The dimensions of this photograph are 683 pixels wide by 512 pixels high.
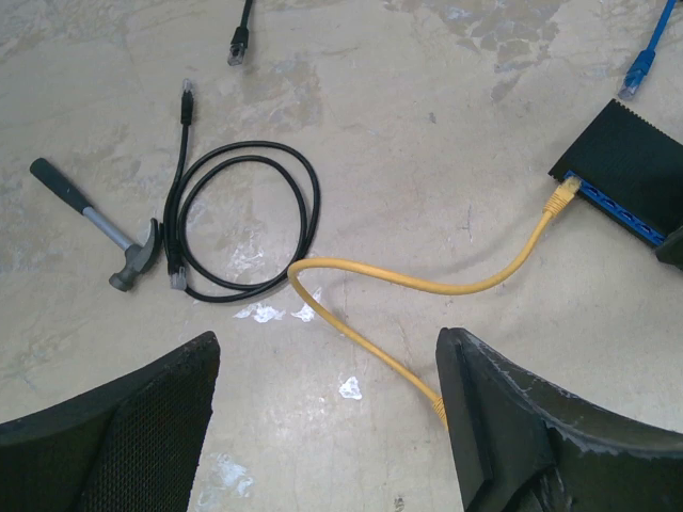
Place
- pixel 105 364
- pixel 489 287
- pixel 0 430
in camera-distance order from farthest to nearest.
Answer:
pixel 105 364 → pixel 489 287 → pixel 0 430

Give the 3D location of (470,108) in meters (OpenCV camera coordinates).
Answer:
(0.110, -0.126, 0.387)

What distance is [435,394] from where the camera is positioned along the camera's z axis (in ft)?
1.094

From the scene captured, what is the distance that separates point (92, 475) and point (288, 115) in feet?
1.249

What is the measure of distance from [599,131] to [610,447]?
0.340m

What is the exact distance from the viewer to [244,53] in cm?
42.0

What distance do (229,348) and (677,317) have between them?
33.6 cm

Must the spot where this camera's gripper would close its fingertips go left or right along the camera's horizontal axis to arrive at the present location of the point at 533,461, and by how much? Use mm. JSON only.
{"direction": "right", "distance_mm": 33}

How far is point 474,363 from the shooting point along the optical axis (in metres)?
0.116

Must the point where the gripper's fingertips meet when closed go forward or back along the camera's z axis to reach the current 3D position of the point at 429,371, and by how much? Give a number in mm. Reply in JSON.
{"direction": "forward", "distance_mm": 190}

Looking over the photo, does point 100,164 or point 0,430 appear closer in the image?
point 0,430

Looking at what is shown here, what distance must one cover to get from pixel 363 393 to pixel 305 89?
10.68 inches

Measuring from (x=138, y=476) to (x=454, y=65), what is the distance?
401 millimetres

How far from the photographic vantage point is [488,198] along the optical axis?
363 millimetres

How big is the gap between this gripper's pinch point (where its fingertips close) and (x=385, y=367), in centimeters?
20.8

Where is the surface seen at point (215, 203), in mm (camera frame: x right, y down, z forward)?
(-110, -46, 407)

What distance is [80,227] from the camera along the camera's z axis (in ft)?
1.395

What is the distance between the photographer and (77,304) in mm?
405

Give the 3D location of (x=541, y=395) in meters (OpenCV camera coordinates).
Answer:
(0.042, 0.029, 0.093)

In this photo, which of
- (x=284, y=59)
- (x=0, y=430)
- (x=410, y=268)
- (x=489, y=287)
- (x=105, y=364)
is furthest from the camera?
(x=284, y=59)

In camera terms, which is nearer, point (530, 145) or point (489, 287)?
point (489, 287)

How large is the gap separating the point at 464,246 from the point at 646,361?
151mm

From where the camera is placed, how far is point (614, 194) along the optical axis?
31.9 cm

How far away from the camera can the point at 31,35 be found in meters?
0.499

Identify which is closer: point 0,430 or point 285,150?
point 0,430

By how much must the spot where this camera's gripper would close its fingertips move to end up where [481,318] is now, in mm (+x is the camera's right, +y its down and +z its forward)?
(108, 21, 193)

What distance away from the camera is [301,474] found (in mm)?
336
